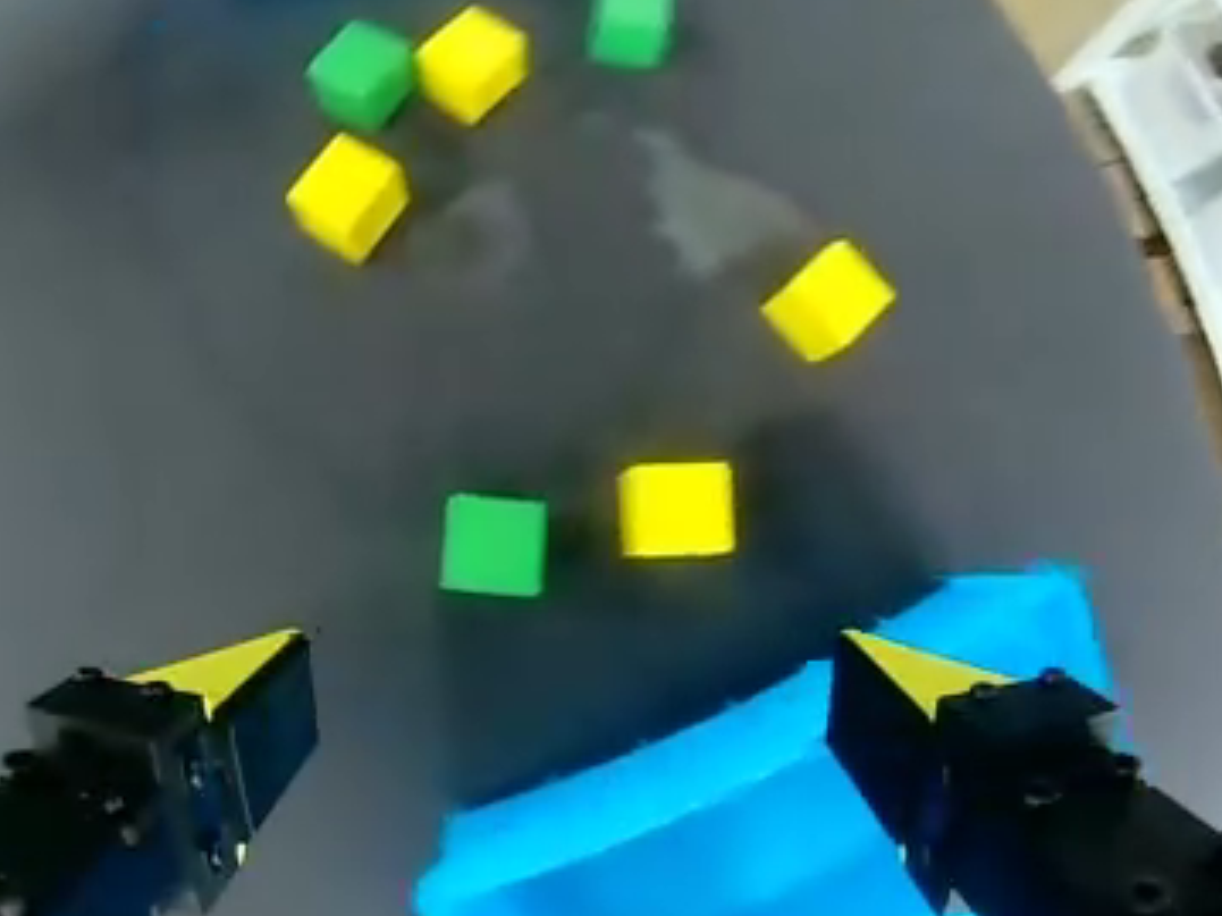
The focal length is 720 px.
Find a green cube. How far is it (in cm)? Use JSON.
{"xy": [495, 536], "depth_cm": 21.6}
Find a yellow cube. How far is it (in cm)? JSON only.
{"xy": [835, 297], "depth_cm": 24.7}
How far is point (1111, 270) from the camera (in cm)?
29.5
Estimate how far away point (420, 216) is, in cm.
27.0
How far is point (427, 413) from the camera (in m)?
0.25
